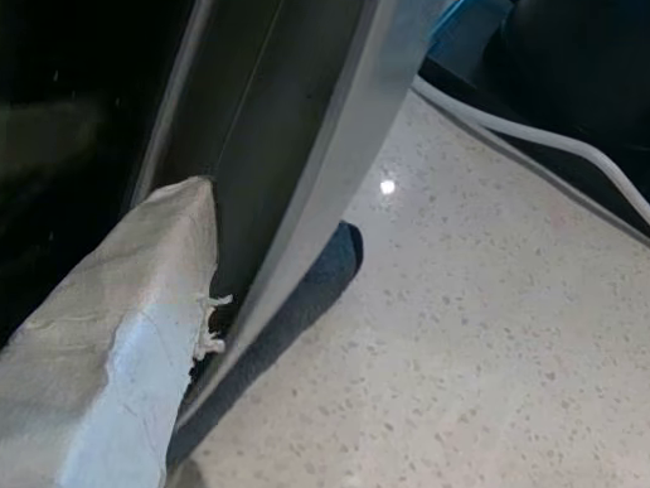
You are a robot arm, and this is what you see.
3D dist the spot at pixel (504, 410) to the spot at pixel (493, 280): 3 inches
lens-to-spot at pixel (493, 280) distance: 16 inches
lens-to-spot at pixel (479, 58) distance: 20 inches
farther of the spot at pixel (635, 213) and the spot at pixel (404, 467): The spot at pixel (635, 213)
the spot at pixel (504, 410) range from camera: 14 inches
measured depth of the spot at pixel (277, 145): 5 inches
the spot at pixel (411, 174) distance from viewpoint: 17 inches
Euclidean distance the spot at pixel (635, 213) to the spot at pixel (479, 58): 5 inches
